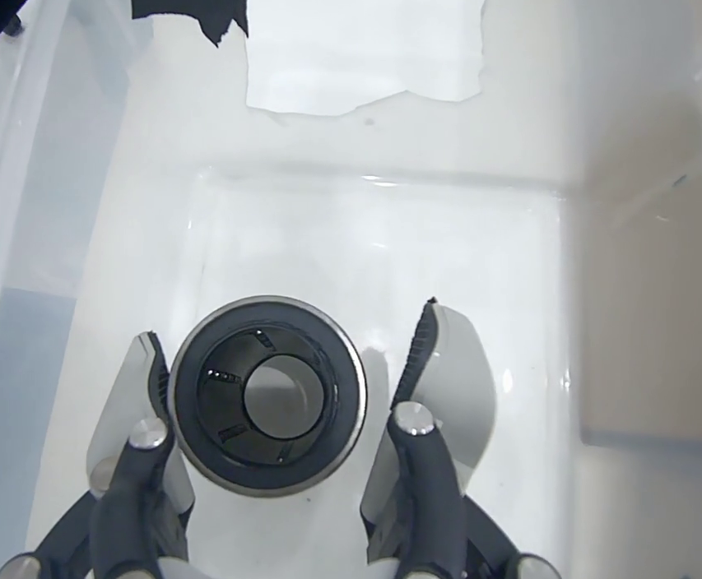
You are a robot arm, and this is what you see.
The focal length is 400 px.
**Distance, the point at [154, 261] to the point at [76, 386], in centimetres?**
6.4 cm

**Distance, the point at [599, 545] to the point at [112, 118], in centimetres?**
23.1 cm

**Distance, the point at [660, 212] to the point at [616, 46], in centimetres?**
5.5 cm

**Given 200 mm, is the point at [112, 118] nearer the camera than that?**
Yep

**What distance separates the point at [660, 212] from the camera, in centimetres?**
14.2 cm

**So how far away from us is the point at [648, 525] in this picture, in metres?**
0.123 m

